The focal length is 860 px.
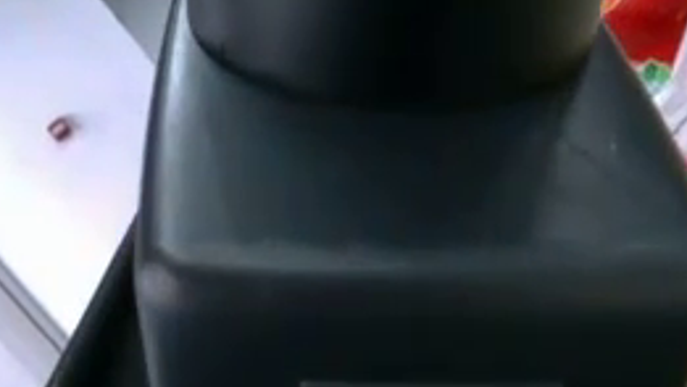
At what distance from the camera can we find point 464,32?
0.06 meters

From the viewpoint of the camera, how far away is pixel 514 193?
6.0 cm

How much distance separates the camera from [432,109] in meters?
0.07

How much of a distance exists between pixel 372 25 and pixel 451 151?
0.01 meters

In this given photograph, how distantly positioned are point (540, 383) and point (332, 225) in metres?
0.02

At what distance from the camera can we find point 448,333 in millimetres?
56

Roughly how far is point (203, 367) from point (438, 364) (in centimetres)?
1.5

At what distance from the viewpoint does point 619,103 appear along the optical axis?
0.224 feet

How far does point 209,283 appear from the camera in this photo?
5.3 centimetres

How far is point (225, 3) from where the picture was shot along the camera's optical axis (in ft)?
0.22

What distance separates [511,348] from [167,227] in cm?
2.4

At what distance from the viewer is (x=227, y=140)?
6.2cm

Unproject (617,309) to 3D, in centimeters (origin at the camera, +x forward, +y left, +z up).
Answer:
(5.6, -1.7, -0.7)

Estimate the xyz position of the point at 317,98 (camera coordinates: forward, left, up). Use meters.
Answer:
(0.066, 0.002, 0.007)

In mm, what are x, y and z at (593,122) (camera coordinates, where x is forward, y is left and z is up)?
(66, -19, 5)

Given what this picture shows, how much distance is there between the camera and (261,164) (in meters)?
0.06
